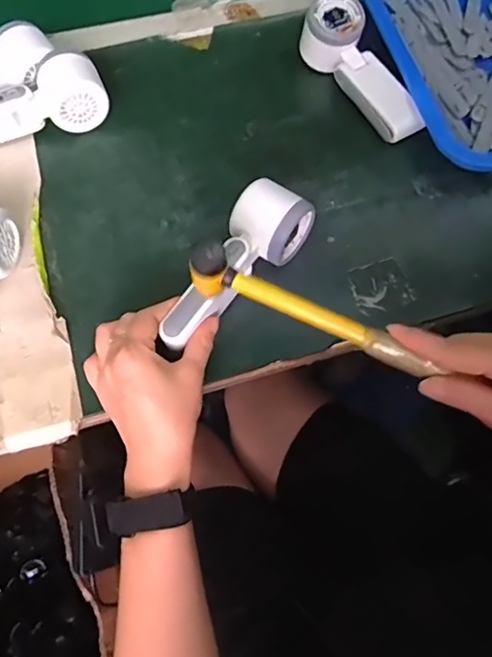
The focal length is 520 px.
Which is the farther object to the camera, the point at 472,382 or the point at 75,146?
the point at 75,146

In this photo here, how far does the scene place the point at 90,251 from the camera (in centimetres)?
46.5

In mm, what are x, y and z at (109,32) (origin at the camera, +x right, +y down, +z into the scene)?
(-153, -331, 584)

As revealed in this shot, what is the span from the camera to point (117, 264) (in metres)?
0.457

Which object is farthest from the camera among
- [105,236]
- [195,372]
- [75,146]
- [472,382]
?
[75,146]

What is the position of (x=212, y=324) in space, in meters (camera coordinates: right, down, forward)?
(-0.026, -0.003, 0.409)

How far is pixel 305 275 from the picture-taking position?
0.458 m

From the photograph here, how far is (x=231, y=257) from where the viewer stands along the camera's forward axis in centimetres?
41.7

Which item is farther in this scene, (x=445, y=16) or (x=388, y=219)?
(x=445, y=16)

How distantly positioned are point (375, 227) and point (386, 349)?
0.175m

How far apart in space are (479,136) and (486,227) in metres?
0.104

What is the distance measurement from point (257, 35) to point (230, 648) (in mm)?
608

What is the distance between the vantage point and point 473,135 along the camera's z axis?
0.517m

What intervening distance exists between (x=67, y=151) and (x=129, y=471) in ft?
1.073

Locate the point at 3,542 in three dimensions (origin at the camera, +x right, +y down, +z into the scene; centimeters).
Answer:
(-40.8, 36.0, 88.1)

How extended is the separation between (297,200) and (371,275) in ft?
0.311

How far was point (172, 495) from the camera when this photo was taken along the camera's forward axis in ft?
1.135

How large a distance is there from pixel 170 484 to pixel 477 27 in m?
0.578

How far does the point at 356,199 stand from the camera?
49.6cm

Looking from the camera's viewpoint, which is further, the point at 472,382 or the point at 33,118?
the point at 33,118

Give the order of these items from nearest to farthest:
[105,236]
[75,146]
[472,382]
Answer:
1. [472,382]
2. [105,236]
3. [75,146]

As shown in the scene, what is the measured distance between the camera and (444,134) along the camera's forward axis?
0.481 m

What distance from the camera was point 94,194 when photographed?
493mm
